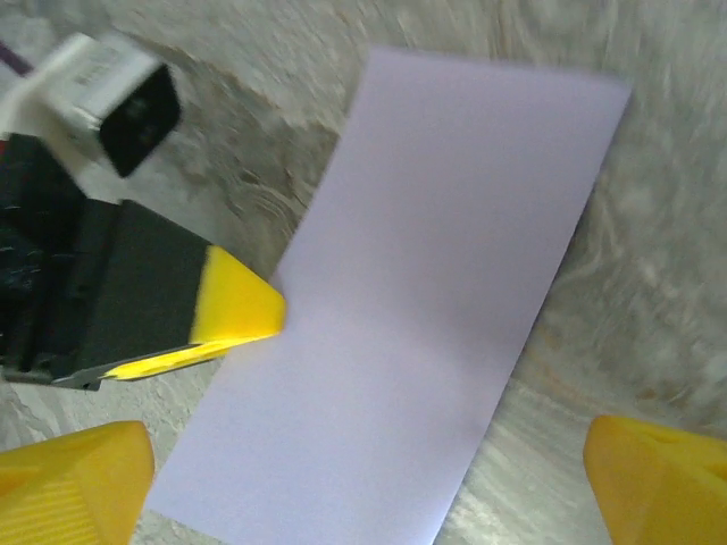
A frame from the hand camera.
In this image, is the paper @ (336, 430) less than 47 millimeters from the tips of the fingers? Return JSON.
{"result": false}
